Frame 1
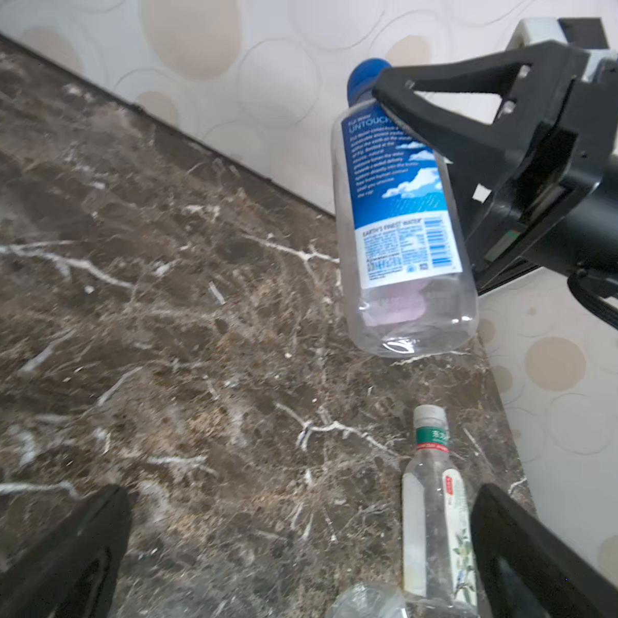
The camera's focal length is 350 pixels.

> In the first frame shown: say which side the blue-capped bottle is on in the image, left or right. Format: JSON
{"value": "right"}
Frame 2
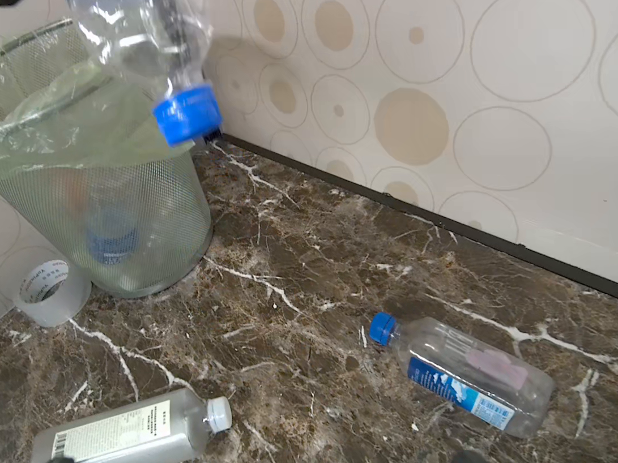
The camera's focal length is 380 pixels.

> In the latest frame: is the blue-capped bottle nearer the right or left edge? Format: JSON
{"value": "right"}
